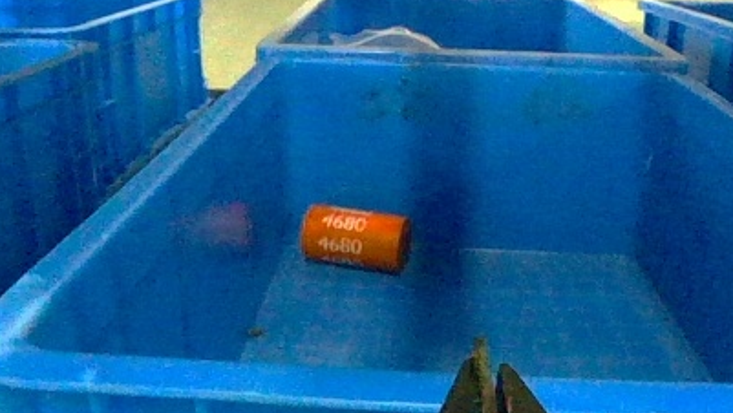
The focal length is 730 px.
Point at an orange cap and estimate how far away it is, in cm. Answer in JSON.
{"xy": [359, 238], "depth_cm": 56.5}
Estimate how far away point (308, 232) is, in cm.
57.6
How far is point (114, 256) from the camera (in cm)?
26.0
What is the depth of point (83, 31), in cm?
66.3
